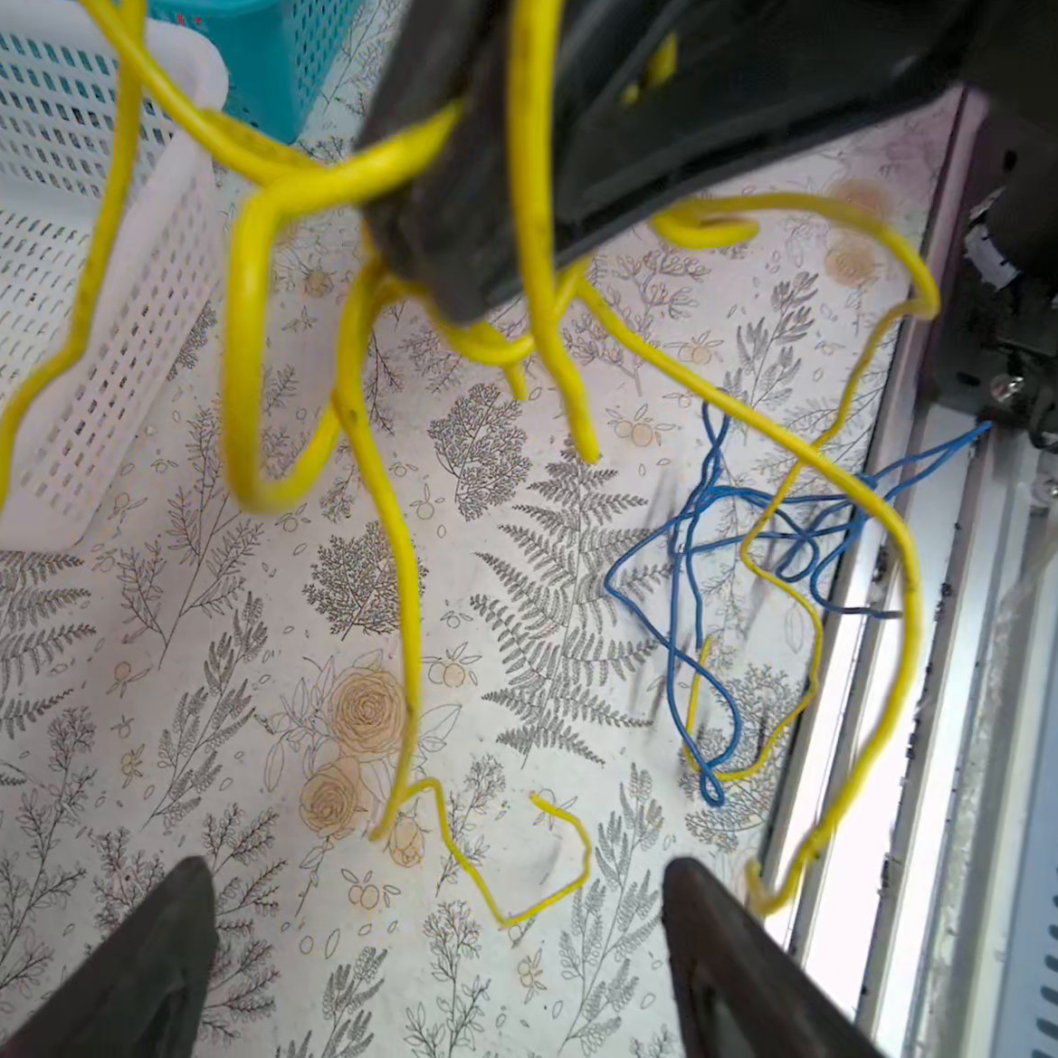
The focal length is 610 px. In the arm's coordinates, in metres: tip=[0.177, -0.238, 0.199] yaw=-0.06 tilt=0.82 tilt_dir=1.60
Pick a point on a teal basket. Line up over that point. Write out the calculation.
Teal basket: pixel (272, 19)
Spot straight below the gripper: (482, 821)
Error right in the image ≈ -0.092 m
Error up in the image ≈ 0.360 m
Image right, in the arm's axes = (cos(yaw), sin(yaw)) = (cos(-0.06), sin(-0.06)) = (0.998, -0.060)
Image up, in the arm's axes = (-sin(yaw), cos(yaw)) = (0.060, 0.998)
Move = error right · image right + error up · image up = -0.092 · (0.998, -0.060) + 0.360 · (0.060, 0.998) = (-0.070, 0.365) m
Target = tip + move = (0.177, -0.238) + (-0.070, 0.365) = (0.107, 0.127) m
Distance to move = √((-0.070)² + 0.365²) = 0.372 m
Lined up already (within 0.02 m)? 0.372 ≥ 0.02, so no
